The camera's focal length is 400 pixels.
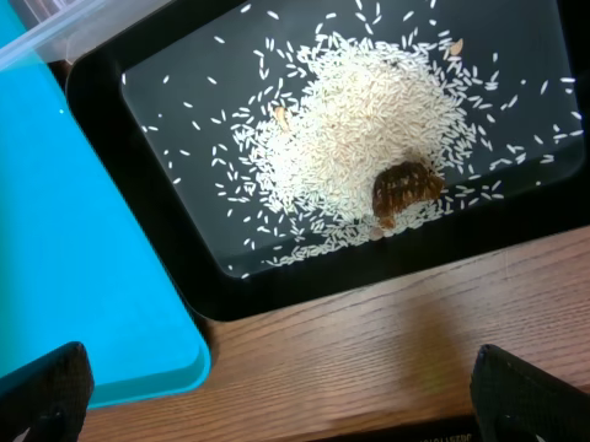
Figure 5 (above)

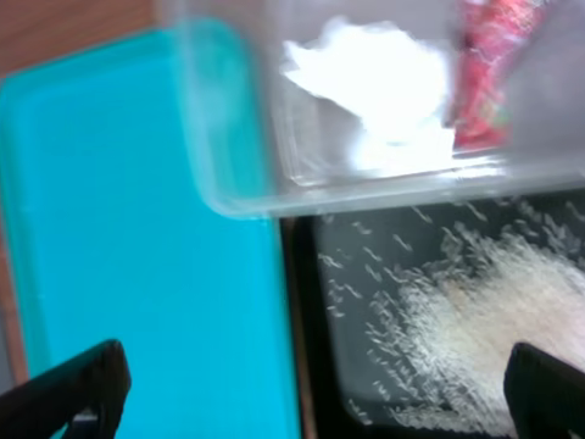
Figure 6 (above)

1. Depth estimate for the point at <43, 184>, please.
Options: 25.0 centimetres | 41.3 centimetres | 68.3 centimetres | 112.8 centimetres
41.3 centimetres
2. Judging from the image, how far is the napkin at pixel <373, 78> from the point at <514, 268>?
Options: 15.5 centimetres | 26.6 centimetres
15.5 centimetres
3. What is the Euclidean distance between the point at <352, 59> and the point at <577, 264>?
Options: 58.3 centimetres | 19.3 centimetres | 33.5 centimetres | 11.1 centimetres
19.3 centimetres
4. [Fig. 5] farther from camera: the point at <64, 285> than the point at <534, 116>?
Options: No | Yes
Yes
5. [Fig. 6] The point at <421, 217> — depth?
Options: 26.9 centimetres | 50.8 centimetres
26.9 centimetres
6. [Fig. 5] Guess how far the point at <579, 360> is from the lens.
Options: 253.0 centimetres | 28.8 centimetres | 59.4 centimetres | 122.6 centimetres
28.8 centimetres
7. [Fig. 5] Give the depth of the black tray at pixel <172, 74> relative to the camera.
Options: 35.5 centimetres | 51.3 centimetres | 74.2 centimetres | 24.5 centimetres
24.5 centimetres
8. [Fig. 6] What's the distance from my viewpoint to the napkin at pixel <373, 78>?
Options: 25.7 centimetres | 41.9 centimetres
25.7 centimetres
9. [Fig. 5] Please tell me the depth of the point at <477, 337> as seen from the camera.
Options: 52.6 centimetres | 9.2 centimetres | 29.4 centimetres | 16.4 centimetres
29.4 centimetres
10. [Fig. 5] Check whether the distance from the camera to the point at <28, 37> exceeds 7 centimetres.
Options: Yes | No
Yes
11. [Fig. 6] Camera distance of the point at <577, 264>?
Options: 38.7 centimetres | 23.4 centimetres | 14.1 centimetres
23.4 centimetres
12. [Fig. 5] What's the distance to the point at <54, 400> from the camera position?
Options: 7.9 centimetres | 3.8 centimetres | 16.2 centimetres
7.9 centimetres
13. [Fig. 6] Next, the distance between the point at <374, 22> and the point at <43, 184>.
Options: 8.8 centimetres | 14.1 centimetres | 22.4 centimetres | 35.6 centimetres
35.6 centimetres
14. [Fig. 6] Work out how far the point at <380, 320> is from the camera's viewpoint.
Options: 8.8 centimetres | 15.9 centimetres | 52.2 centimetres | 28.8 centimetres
28.8 centimetres
